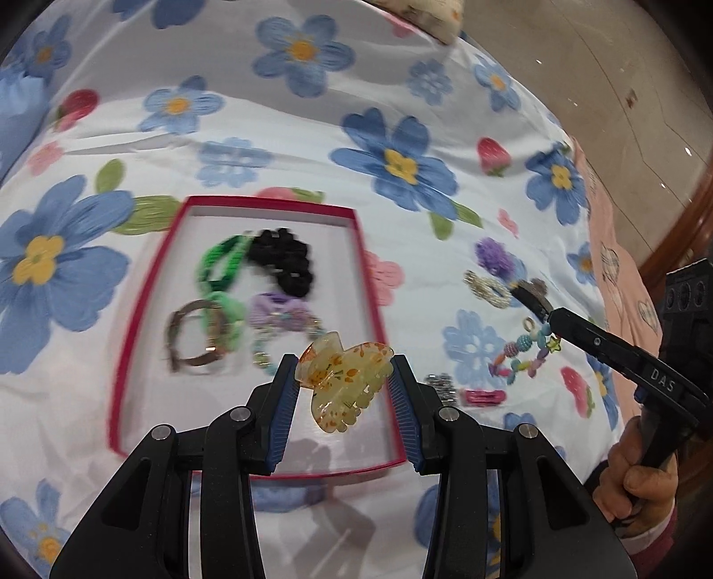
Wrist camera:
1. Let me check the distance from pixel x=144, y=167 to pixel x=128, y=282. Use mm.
200 millimetres.
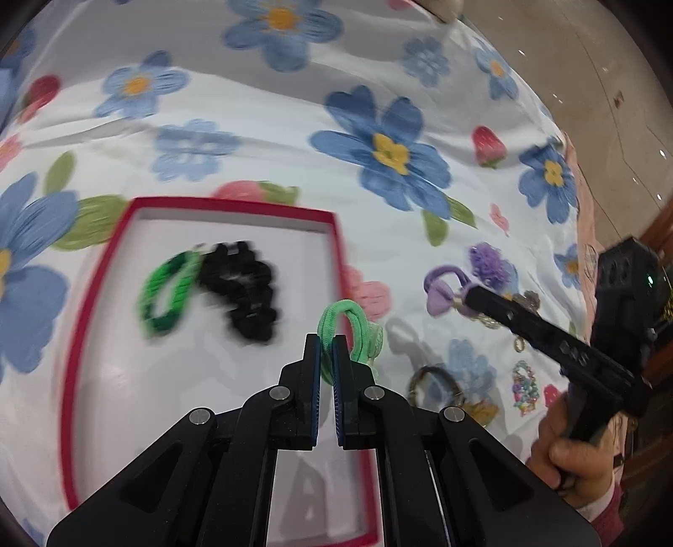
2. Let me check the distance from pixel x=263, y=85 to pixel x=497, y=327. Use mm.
484 millimetres.
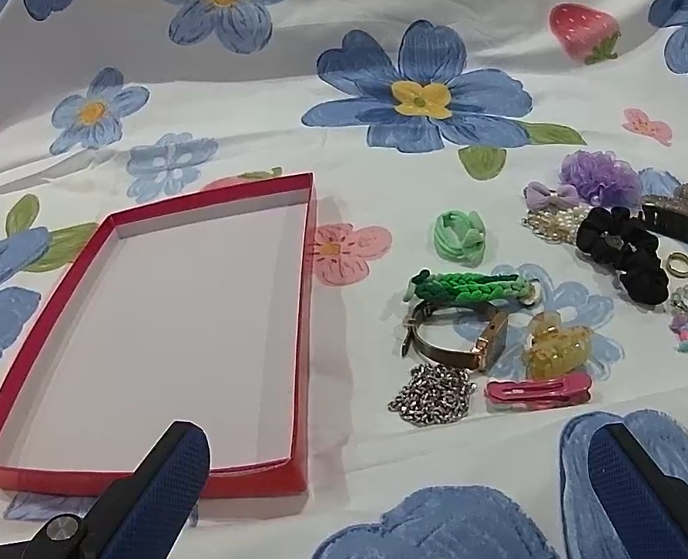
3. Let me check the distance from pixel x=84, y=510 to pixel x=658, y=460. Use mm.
297 millimetres.
